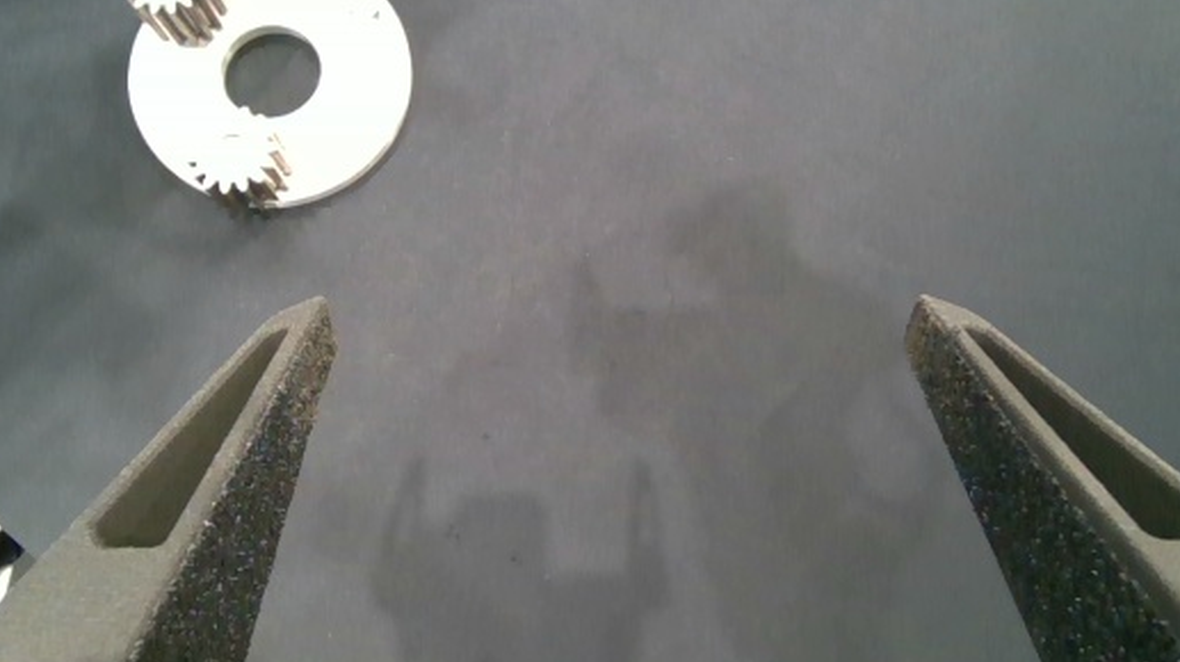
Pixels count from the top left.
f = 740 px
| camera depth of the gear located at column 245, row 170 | 349 millimeters. |
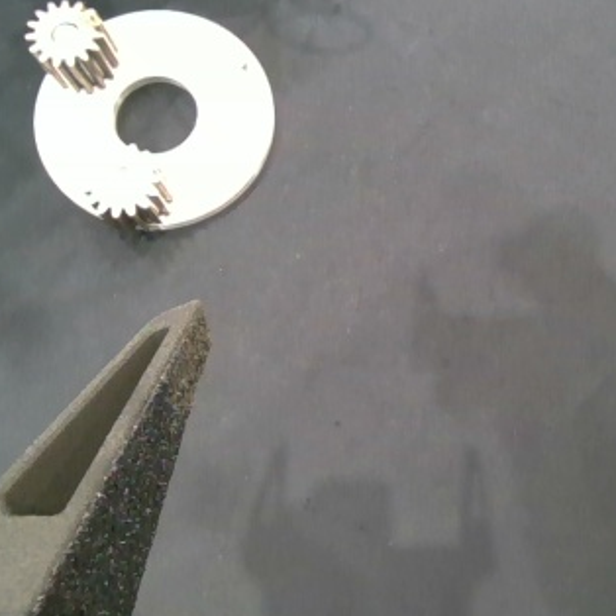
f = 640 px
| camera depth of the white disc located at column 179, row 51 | 380 millimeters. |
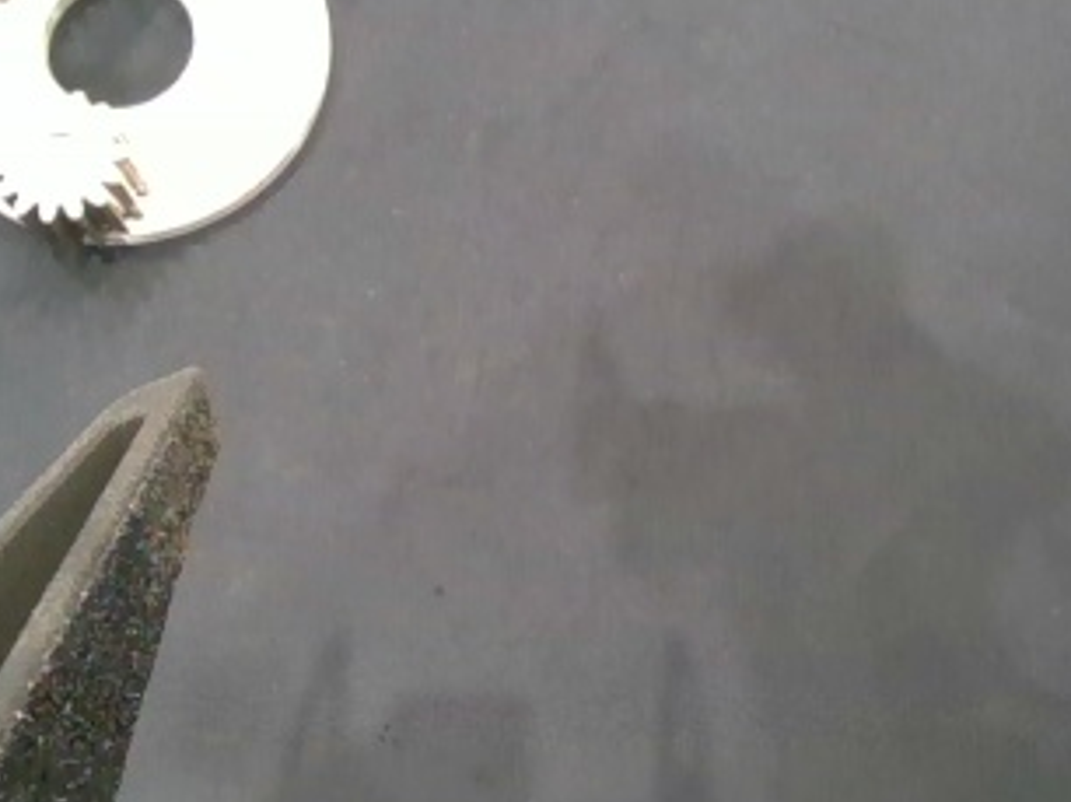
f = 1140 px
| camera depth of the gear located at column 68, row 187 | 355 millimeters. |
